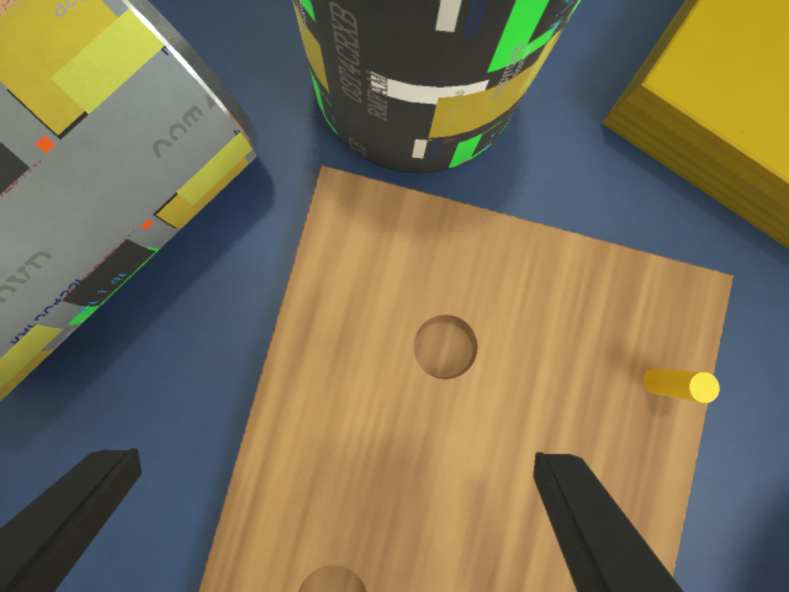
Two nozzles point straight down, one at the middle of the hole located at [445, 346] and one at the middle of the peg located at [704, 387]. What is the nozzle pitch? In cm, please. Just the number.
7.0
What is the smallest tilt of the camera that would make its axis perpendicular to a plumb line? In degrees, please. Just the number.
84
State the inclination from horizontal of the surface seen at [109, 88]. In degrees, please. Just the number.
23
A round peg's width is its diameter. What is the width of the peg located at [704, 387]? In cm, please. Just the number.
0.8
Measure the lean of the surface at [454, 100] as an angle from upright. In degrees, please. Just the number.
0
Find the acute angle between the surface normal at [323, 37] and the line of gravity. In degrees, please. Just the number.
90
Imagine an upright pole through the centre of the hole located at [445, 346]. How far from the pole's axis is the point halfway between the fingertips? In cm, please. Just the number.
3.4
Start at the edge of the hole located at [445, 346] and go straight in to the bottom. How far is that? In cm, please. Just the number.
0.8
